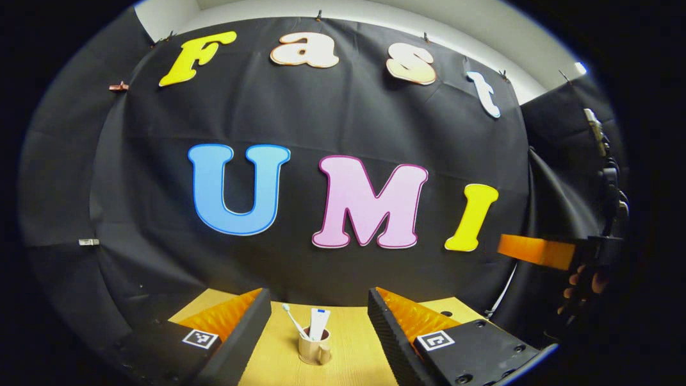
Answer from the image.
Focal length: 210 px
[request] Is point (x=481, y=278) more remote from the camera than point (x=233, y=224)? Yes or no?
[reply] yes
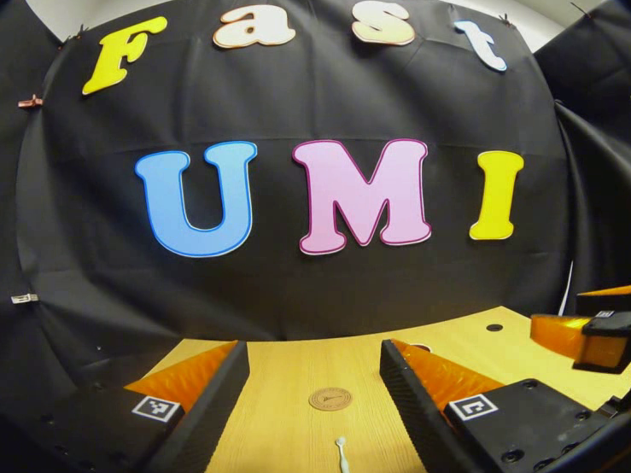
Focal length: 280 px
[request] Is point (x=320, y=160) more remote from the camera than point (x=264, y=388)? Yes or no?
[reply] yes
